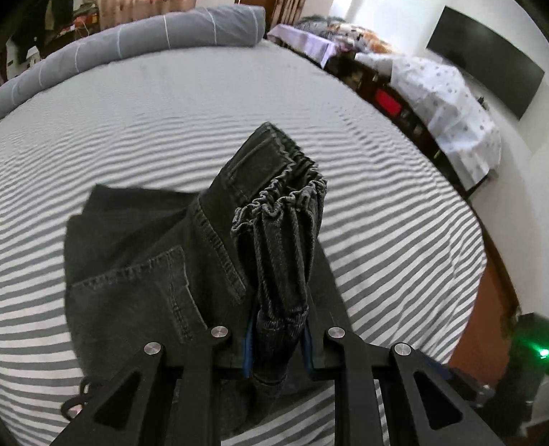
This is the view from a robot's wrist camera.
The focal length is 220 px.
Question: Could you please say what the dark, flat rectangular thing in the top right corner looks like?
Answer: A dark screen, possibly a television

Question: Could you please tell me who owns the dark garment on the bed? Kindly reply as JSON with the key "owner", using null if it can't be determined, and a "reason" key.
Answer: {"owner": null, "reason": "The photo doesn't show who the garment belongs to."}

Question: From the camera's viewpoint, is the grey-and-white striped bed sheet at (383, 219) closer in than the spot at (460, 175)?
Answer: Yes.

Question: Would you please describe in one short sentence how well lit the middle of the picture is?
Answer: The middle of the picture is lit well enough to make out the fabric's seams and folds.

